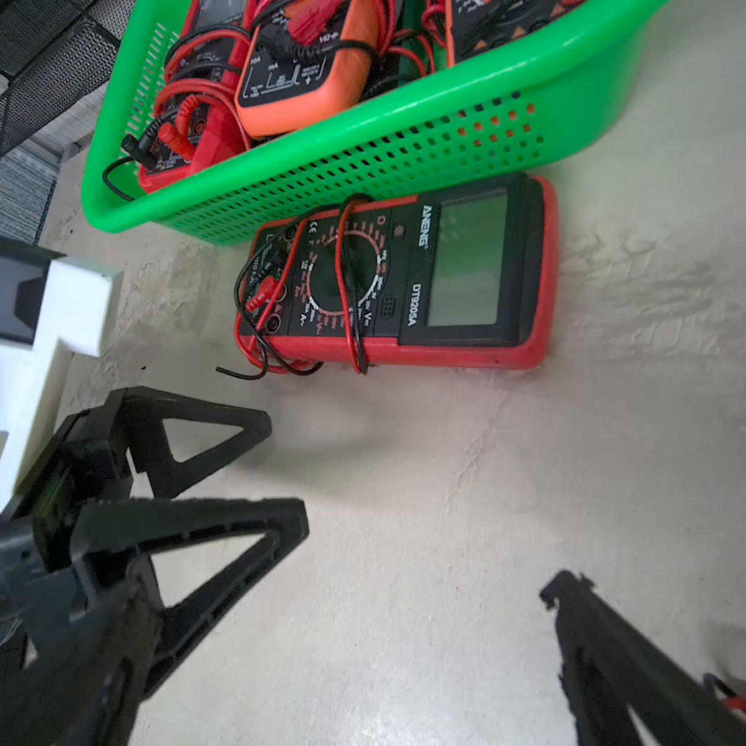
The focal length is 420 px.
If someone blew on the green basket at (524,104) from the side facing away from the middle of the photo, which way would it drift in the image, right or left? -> Left.
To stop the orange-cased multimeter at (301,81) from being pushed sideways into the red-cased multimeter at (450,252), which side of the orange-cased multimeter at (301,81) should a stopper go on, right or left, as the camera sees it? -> Right.
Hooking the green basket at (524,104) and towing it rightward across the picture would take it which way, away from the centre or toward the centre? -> Away from the centre.
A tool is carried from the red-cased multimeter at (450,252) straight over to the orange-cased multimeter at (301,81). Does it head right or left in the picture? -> Left.
